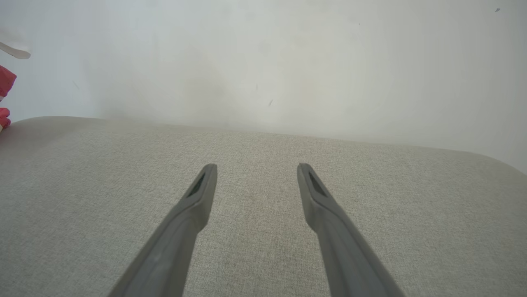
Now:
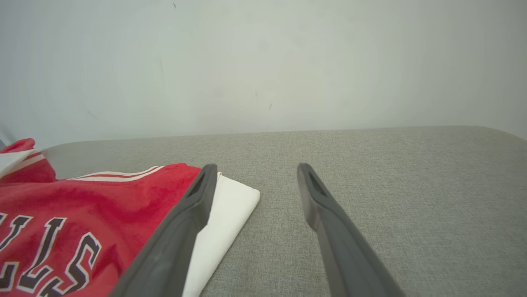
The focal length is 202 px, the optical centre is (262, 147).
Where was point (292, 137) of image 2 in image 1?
[290, 144]
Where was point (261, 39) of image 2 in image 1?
[269, 30]
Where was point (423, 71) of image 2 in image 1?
[434, 89]
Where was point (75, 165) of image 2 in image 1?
[48, 145]
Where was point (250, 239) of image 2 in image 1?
[231, 267]
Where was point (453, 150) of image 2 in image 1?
[458, 182]
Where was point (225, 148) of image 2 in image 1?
[216, 147]
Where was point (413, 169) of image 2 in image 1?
[416, 200]
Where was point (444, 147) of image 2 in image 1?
[449, 177]
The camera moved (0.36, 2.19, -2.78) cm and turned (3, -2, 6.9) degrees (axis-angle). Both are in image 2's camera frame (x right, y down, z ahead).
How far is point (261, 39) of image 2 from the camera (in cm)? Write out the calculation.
Same point in image 1: (269, 30)
Lens distortion: small
Corrected for the turn = (269, 30) rotated by (-3, 2, -6.9) degrees = (263, 43)
Shift in y = 43 - 39 = 4 px, too small to triangulate
Depth ~ 41.8 cm
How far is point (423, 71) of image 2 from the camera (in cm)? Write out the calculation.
Same point in image 1: (434, 89)
Lens distortion: too large to triangulate
Depth ~ 39.9 cm
